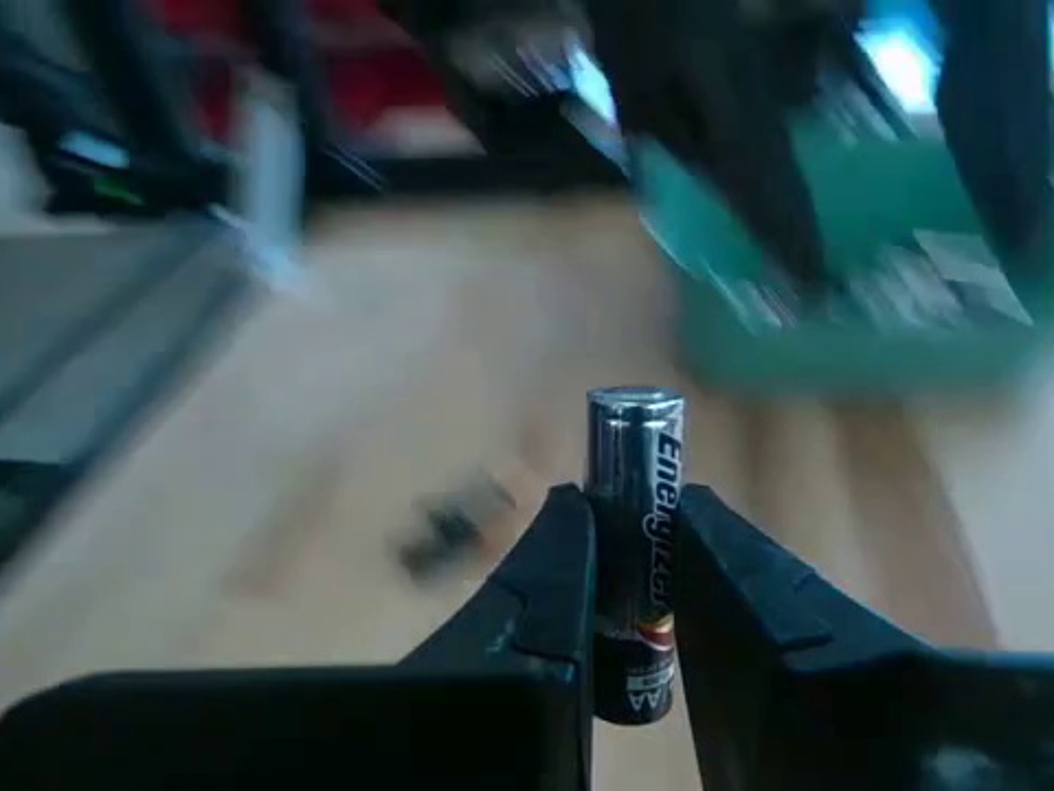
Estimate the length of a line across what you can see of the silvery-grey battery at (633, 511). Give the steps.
True size: about 4.7 cm
Edge pixels: (627, 724), (637, 388)
Apparent size = sqrt((637 - 627)^2 + (724 - 388)^2) = 336 px
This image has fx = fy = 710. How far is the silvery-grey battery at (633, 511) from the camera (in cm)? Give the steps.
Depth = focal length * true size / apparent size = 710 * 4.7 / 336 = 9.9 cm
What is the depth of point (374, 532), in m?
0.31
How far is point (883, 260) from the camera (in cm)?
40.3
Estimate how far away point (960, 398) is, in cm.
33.0
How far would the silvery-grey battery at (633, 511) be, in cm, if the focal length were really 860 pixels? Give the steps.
Depth = focal length * true size / apparent size = 860 * 4.7 / 336 = 12.0 cm
